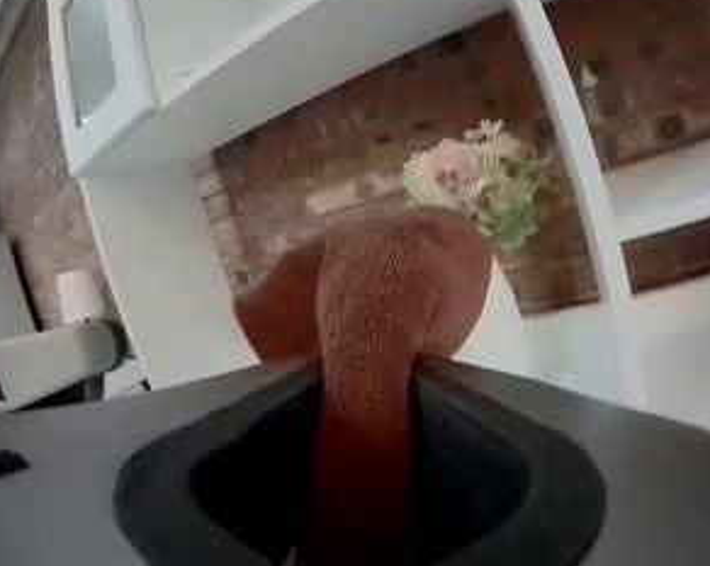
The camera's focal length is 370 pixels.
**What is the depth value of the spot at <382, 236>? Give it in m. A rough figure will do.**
Roughly 0.11 metres.

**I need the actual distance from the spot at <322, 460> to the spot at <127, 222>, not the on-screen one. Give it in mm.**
Roughly 677 millimetres.

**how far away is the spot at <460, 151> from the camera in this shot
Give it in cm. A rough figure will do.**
Roughly 36 centimetres.

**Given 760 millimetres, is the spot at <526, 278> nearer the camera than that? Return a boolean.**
True

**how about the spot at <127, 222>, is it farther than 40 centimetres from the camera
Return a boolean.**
True

